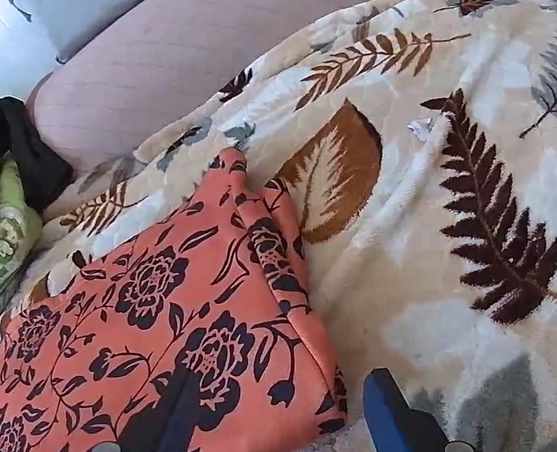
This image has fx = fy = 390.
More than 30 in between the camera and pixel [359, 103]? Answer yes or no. no
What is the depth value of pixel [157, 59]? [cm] 49.9 cm
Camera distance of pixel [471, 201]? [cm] 22.8 cm
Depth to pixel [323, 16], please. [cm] 48.5 cm
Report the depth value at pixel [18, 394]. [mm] 289 mm
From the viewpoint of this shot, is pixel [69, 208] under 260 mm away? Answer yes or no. no
